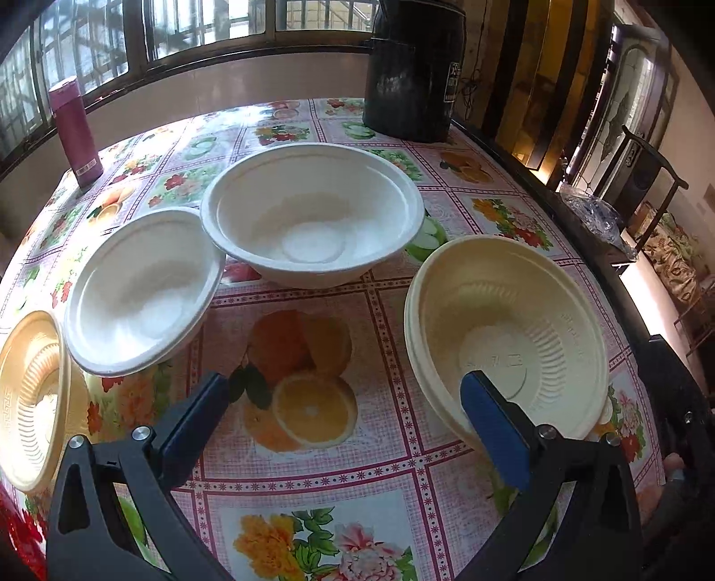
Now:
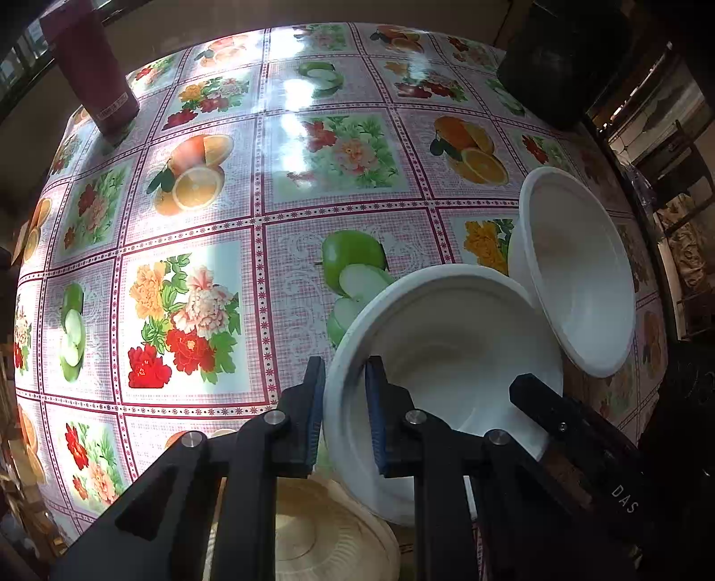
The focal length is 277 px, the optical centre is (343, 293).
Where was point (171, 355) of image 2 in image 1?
[62, 293]
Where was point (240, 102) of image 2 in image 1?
[150, 167]
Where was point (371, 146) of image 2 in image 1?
[202, 180]
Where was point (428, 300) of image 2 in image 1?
[148, 230]
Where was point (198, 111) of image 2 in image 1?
[129, 173]
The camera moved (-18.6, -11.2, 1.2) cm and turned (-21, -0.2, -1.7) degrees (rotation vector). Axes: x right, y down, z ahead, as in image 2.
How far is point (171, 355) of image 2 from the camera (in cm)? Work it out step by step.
Same point in image 1: (62, 293)
Lens distortion: too large to triangulate
Estimated depth ≈ 15.2 cm
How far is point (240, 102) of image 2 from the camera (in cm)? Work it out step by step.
Same point in image 1: (150, 167)
Lens distortion: too large to triangulate
Estimated depth ≈ 21.4 cm
